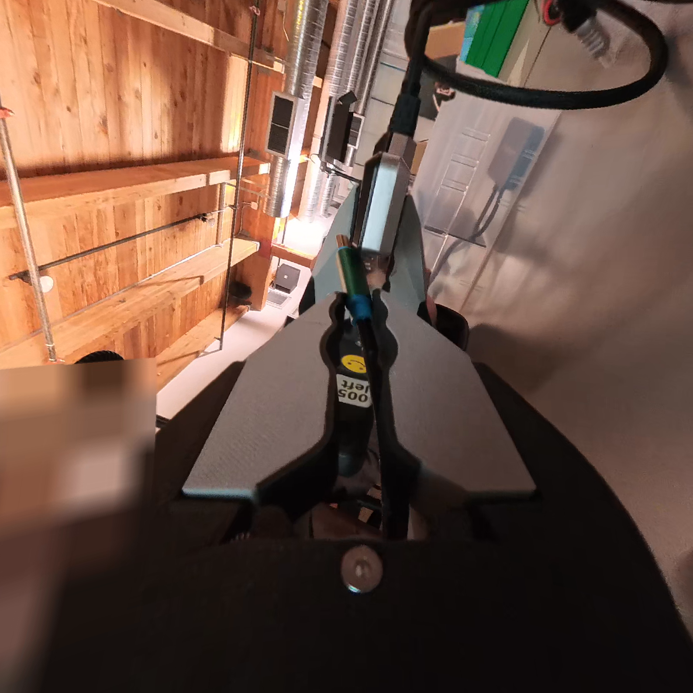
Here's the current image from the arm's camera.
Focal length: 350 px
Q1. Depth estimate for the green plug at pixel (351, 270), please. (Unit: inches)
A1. It's roughly 5.6 inches from the lens.

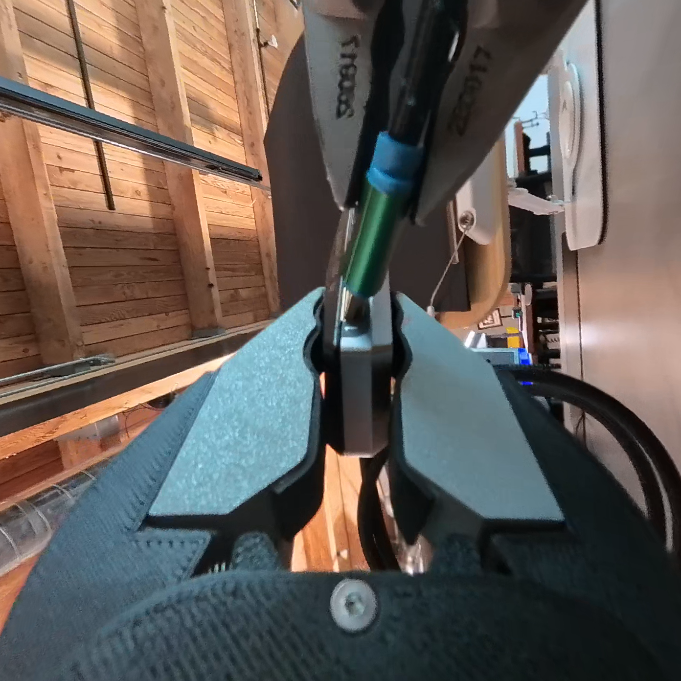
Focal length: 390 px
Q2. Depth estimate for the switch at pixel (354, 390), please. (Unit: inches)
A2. It's roughly 4.0 inches from the lens.

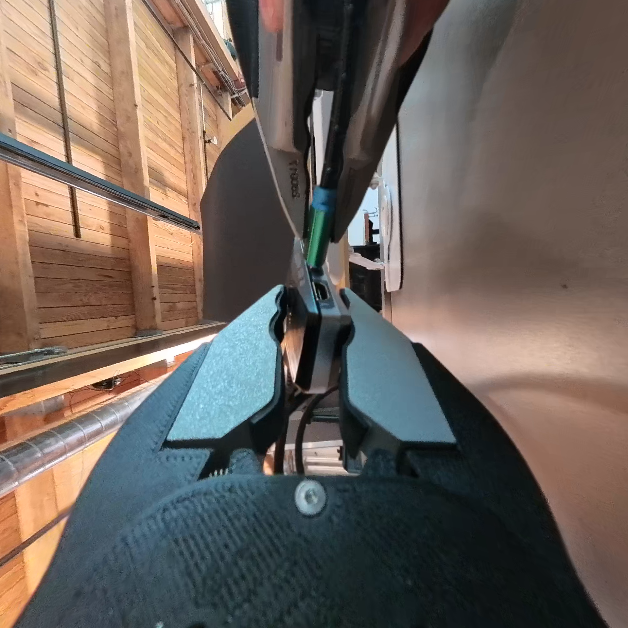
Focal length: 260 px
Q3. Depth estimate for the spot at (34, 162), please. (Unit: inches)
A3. It's roughly 74.5 inches from the lens.

